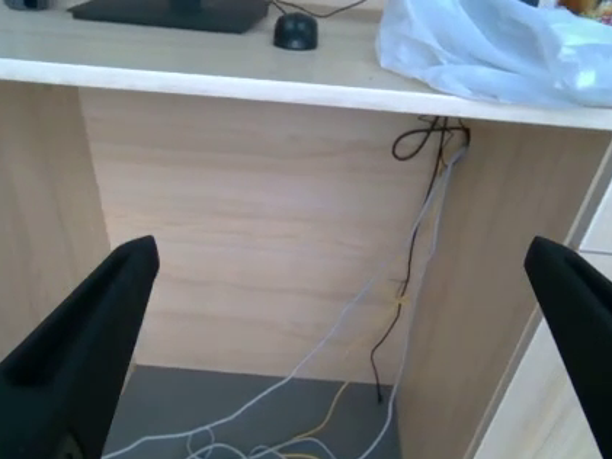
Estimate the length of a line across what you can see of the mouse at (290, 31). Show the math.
Real size ≈ 4.8 cm
Edges: (275, 31), (317, 31)
Size in the image = 317 - 275 = 42 px
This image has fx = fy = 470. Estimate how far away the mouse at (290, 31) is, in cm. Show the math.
Distance from the camera = focal length * real size / size in the image = 470 * 4.8 / 42 = 53.7 cm
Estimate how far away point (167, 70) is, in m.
0.449
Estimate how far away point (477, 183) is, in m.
0.791
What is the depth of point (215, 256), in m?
1.114
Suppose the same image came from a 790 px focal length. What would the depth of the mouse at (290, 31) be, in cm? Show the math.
Distance from the camera = focal length * real size / size in the image = 790 * 4.8 / 42 = 90.3 cm
